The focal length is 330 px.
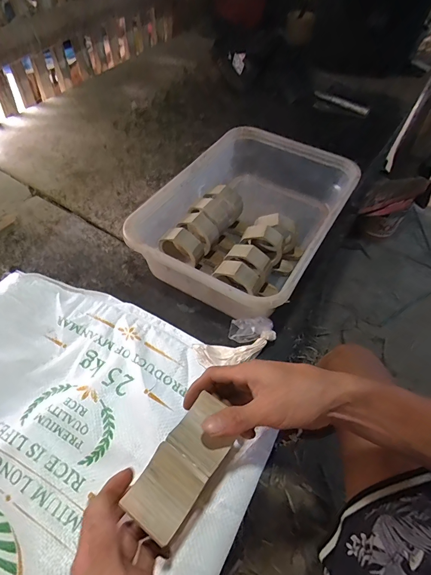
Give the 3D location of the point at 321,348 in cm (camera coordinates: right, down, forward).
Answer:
(33.6, 19.4, 105.7)

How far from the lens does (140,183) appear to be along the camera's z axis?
66.2 centimetres

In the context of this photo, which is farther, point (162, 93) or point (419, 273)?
point (419, 273)

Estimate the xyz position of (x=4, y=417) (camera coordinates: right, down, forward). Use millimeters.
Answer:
(-250, 154, 393)

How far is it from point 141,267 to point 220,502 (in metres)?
0.337

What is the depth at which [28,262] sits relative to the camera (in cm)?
53.5

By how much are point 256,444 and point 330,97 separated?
89.6cm

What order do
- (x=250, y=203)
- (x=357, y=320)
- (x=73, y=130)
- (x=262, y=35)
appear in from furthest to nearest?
(x=357, y=320) → (x=262, y=35) → (x=73, y=130) → (x=250, y=203)

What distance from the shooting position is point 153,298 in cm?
50.1

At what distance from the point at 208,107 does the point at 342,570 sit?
967 millimetres

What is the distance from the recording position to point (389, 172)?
4.824 feet

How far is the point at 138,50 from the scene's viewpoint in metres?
1.011

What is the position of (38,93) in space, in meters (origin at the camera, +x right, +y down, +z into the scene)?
(-0.440, -0.483, 0.830)

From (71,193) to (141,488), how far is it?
0.543 meters

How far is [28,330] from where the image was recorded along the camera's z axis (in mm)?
451

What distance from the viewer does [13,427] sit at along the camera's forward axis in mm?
378

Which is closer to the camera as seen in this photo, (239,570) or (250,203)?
(250,203)

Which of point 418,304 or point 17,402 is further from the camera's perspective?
point 418,304

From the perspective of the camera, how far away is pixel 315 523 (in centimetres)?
81.4

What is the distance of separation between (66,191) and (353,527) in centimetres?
72.5

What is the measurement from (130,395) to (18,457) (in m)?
0.129

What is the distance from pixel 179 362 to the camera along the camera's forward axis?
17.00 inches

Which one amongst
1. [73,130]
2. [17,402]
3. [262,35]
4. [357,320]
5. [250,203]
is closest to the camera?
[17,402]
